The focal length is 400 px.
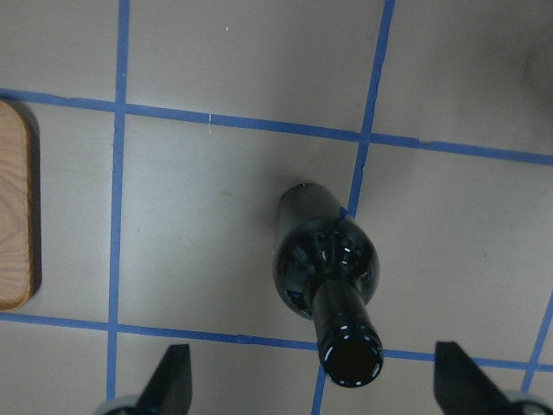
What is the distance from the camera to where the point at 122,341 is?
1.470 ft

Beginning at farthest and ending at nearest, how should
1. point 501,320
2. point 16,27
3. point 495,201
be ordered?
point 501,320 → point 495,201 → point 16,27

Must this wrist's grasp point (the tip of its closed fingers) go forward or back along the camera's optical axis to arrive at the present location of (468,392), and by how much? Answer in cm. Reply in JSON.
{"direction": "back", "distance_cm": 4.1}

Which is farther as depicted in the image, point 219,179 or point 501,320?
point 501,320

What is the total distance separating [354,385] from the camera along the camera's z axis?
17.9 cm

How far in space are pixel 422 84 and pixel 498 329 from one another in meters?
0.289

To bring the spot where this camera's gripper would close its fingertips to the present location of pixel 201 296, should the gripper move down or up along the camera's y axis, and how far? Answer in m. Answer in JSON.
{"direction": "down", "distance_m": 0.040}

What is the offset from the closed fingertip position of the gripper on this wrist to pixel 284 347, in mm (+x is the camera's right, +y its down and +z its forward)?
(-7, 102, 294)

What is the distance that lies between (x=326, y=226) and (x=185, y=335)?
0.868ft

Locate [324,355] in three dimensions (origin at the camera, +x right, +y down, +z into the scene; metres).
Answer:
(0.020, 0.066, 0.178)

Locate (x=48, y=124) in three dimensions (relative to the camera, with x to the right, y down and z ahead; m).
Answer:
(-0.226, -0.080, 0.389)

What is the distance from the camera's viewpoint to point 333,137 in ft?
1.302

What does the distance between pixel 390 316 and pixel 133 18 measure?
1.314ft

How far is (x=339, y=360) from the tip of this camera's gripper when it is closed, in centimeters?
2.4

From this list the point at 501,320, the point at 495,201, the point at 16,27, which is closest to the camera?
the point at 16,27

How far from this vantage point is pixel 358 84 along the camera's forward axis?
1.263ft

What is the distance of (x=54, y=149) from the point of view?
395mm

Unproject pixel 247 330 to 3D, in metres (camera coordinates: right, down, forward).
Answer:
(-0.037, 0.139, 0.448)

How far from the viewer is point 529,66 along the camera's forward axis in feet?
1.258

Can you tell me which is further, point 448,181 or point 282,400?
point 282,400

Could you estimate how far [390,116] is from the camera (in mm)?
393

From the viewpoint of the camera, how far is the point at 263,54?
1.236ft

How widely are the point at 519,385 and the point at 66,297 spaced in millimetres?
531

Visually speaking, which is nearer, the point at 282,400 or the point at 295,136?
the point at 295,136

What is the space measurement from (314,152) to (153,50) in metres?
0.181

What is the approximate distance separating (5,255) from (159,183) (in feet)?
0.599

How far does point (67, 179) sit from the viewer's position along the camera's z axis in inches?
15.83
